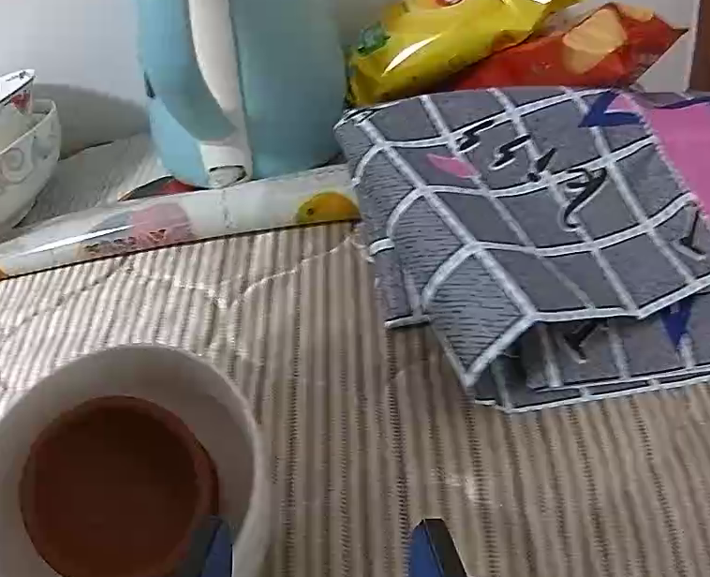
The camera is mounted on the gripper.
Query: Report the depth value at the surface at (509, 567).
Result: 19.6cm
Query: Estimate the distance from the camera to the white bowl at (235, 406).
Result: 19.0cm
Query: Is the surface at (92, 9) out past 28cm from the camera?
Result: yes
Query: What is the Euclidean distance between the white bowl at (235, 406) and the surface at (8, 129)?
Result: 32.6cm
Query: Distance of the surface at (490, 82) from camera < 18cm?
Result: no
